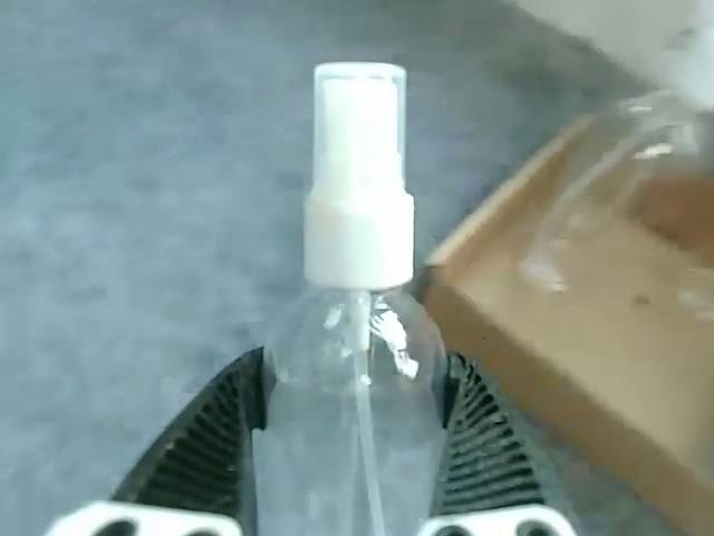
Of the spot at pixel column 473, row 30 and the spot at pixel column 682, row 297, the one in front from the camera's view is the spot at pixel column 682, row 297.
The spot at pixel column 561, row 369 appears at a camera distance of 18.0 centimetres.
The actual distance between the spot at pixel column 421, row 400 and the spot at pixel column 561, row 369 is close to 8.9 centimetres.
